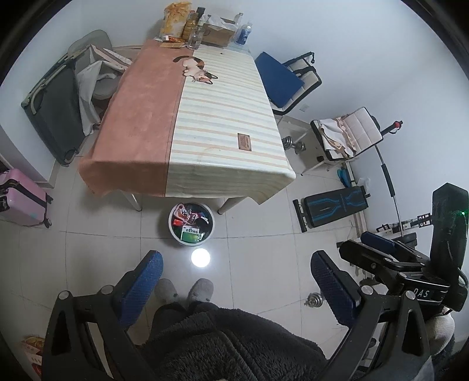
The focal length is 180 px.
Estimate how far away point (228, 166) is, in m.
0.57
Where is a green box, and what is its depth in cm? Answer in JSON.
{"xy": [192, 236], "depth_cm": 89.3}
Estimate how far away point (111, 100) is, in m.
0.49
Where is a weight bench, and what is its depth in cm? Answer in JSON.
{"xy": [331, 208], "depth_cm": 159.6}
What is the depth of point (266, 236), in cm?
137.8
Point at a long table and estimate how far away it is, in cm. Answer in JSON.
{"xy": [205, 125], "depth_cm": 59.0}
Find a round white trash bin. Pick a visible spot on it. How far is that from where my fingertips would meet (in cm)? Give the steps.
Where the fingertips would meet: at (237, 247), depth ≈ 13.1 cm
Round white trash bin: at (175, 232), depth ≈ 88.1 cm
Forward = object depth - fingertip depth = 88.1 - 13.1 = 75.0 cm
Right of the fingertips ≈ -31.8 cm
Down from the fingertips ≈ 13.3 cm
Distance = sqrt(forward^2 + right^2 + down^2) = sqrt(75.0^2 + (-31.8)^2 + 13.3^2) = 82.5 cm
